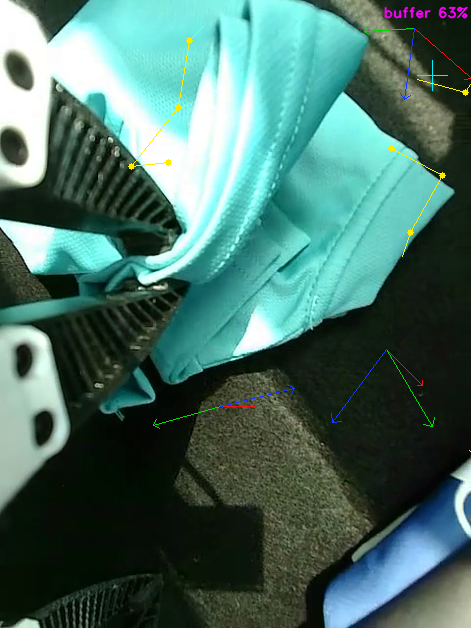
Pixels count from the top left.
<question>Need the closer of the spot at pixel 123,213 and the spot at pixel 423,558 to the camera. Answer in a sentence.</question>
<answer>Between the spot at pixel 123,213 and the spot at pixel 423,558, the one more in the foreground is the spot at pixel 123,213.</answer>
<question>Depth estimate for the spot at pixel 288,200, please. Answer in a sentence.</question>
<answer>The spot at pixel 288,200 lies at roughly 161 millimetres from the camera.</answer>
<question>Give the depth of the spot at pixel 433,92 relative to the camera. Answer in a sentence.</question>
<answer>The spot at pixel 433,92 has a depth from the camera of 169 millimetres.</answer>
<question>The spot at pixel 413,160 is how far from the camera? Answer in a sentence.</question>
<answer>The range from the camera to the spot at pixel 413,160 is 162 millimetres.</answer>
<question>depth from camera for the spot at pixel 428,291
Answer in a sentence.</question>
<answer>The spot at pixel 428,291 is at a depth of 171 millimetres.</answer>
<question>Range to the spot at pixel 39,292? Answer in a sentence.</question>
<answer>The camera sees the spot at pixel 39,292 at a depth of 205 millimetres.</answer>
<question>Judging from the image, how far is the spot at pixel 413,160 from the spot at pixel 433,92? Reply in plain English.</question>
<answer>Straight-line distance, the spot at pixel 413,160 to the spot at pixel 433,92: 31 millimetres.</answer>
